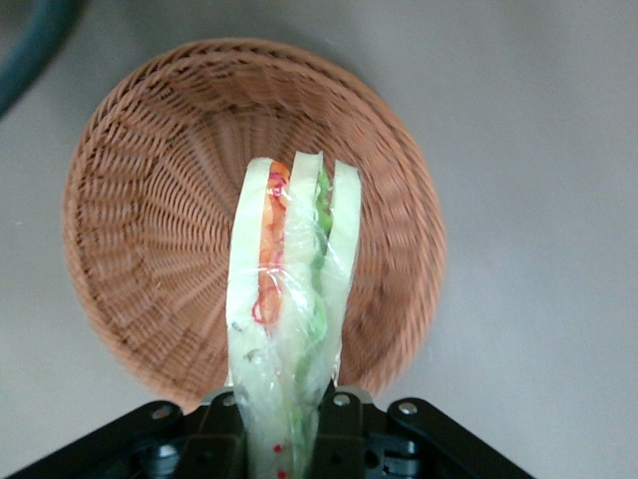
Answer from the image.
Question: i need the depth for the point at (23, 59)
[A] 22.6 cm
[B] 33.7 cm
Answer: [B]

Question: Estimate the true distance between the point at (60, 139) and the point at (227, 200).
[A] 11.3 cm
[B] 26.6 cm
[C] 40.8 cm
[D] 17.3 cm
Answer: [D]

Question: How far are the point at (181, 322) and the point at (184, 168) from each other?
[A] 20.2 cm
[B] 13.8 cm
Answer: [B]

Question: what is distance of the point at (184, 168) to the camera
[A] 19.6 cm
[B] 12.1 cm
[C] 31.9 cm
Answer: [C]

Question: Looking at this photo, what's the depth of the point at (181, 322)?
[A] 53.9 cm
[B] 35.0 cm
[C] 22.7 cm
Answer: [B]

